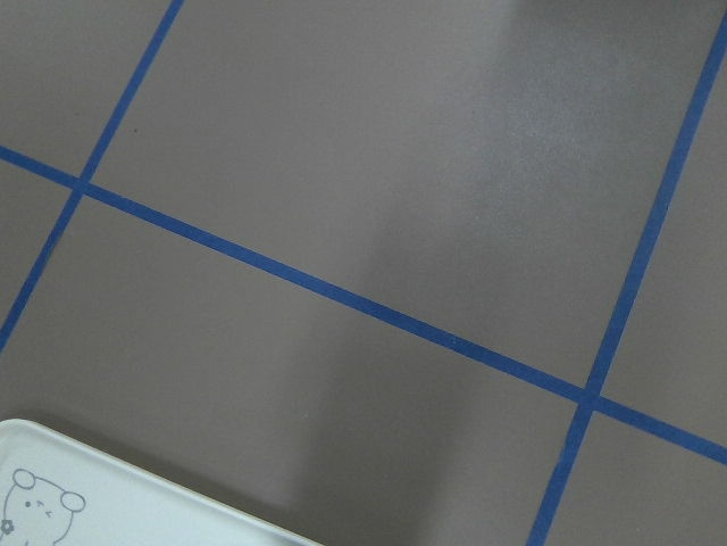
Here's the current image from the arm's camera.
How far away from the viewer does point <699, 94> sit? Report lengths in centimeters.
37.1 centimeters
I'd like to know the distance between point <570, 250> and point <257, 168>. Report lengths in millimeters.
236 millimeters
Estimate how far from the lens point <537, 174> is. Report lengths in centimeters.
37.4 centimeters
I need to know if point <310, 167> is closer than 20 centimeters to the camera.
no
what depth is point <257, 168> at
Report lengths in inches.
15.7 inches
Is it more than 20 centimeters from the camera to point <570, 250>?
yes
